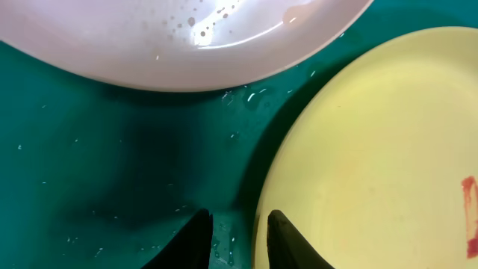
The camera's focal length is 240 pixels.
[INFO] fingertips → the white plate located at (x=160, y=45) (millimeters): 78
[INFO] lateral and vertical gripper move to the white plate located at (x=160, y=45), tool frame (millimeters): left 32; up 62
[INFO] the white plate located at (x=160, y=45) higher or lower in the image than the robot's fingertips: higher
